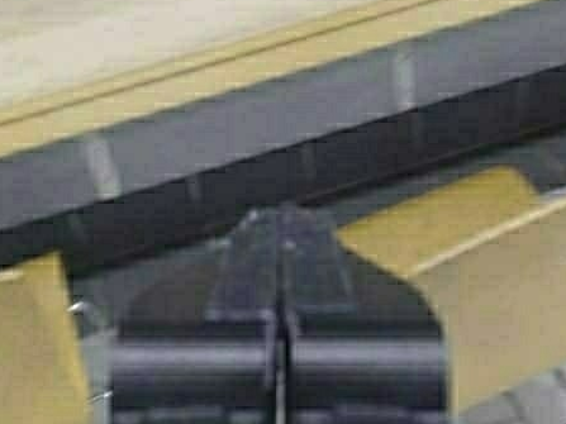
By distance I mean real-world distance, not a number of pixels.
**Question:** dist the spot at (315, 149) to the spot at (132, 82)?
**Answer:** 0.75m

**Question:** dist the spot at (29, 193) to the spot at (291, 186)?
**Answer:** 0.59m

**Question:** dist the spot at (62, 17) to the spot at (84, 20)?
**Answer:** 0.05m

**Question:** Which lies at the greater depth: the spot at (132, 82) or the spot at (291, 186)?
**Answer:** the spot at (291, 186)

**Question:** What's the depth of the spot at (62, 17) in this frame?
**Answer:** 1.42m

**Question:** Judging by depth only, is the spot at (119, 212) nearer to the viewer than the spot at (84, 20)? Reply YES or NO.
**Answer:** NO

**Question:** Estimate the distance between the camera and the spot at (29, 193).
**Answer:** 1.78m

